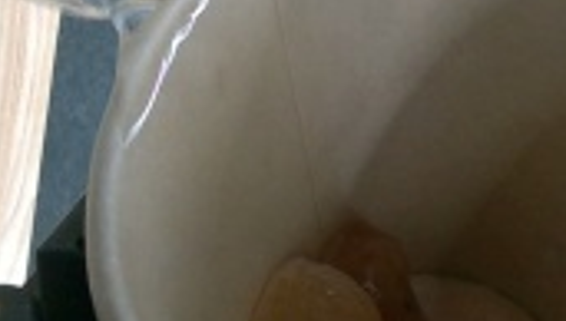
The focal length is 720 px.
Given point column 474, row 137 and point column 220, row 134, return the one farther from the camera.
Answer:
Point column 474, row 137.
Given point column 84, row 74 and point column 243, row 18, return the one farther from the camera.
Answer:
Point column 84, row 74.
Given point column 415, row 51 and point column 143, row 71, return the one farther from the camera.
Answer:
Point column 415, row 51.
